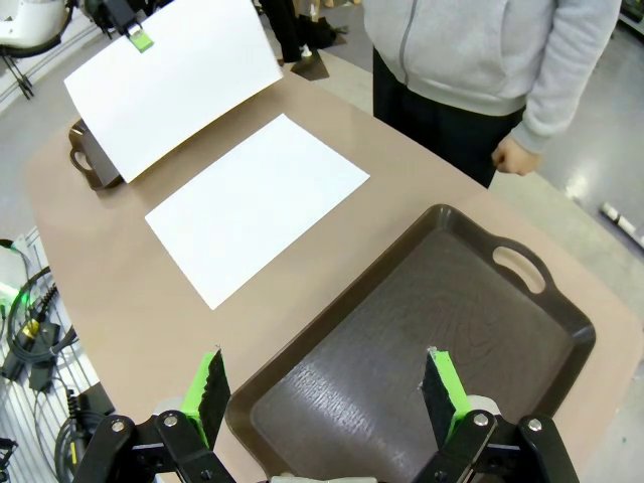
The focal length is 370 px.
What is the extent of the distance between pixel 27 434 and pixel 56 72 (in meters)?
3.797

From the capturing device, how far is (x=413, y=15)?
454 millimetres

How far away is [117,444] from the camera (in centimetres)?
7.7

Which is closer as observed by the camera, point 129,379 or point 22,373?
point 129,379

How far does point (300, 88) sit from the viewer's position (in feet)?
2.190

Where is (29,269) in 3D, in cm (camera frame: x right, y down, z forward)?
(-65.5, 3.5, 66.1)

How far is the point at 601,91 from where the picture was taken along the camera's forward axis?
60.40 inches

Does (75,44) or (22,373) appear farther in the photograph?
(75,44)

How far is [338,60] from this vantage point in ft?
6.240

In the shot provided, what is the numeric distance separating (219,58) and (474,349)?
1.799 feet

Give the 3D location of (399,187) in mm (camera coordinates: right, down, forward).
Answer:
(120, -94, 507)

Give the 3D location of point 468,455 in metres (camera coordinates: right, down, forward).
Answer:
(0.038, 0.051, 0.077)

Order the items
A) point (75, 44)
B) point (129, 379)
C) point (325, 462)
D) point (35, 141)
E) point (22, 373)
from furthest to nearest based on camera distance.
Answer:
point (75, 44), point (35, 141), point (22, 373), point (129, 379), point (325, 462)

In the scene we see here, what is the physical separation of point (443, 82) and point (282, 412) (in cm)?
53.0

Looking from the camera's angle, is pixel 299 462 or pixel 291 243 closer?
pixel 299 462

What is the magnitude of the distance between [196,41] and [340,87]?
143.7 cm

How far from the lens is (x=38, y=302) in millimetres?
604

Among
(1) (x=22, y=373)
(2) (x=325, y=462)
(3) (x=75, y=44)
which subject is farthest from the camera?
(3) (x=75, y=44)

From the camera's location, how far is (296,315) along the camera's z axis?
1.497 ft

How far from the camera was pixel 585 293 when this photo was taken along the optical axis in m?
0.369

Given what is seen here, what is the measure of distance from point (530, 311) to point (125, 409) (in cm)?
54.6

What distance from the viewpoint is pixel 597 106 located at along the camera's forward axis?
4.905ft

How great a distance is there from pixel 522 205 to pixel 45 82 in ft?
13.872
